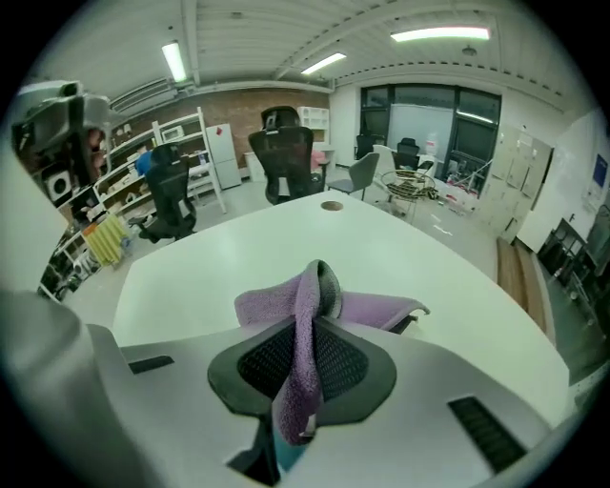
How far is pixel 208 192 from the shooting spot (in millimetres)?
3165

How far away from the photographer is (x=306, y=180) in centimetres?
113.2

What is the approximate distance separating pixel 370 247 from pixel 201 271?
286 millimetres

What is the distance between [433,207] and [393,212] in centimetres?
110.8

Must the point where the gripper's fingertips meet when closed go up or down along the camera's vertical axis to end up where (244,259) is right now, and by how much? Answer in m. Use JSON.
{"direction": "up", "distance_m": 0.032}

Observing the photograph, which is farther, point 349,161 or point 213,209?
point 349,161

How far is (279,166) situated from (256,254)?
1.031m

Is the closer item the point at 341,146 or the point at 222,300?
the point at 222,300

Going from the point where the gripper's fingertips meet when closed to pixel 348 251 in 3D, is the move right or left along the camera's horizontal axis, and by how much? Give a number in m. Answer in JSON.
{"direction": "right", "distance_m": 0.076}

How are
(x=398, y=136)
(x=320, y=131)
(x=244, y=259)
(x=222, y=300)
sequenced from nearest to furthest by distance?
(x=222, y=300) → (x=244, y=259) → (x=398, y=136) → (x=320, y=131)

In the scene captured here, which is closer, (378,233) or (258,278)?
(258,278)

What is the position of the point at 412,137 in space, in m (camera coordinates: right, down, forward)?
(2.480, -2.543, 2.406)

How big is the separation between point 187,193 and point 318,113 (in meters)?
4.496

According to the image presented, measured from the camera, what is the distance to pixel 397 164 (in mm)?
2687

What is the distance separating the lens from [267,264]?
0.702ft

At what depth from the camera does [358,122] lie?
325.0cm

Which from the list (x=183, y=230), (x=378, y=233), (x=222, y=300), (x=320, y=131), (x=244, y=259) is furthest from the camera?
(x=320, y=131)

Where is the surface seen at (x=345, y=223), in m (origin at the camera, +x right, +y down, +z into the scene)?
(0.082, -0.048, 0.289)

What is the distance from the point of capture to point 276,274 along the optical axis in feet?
0.657

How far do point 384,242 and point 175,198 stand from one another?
1.553m

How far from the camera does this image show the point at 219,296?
17.1 cm

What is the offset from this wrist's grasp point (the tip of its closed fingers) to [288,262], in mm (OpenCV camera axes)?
(-20, -29, 109)

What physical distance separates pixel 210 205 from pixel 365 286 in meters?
3.226

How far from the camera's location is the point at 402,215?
1.839 meters

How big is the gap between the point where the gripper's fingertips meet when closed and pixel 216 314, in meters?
0.118

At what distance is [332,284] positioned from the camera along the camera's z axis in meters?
0.127

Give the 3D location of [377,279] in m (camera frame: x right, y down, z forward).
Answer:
(0.099, 0.046, 0.183)
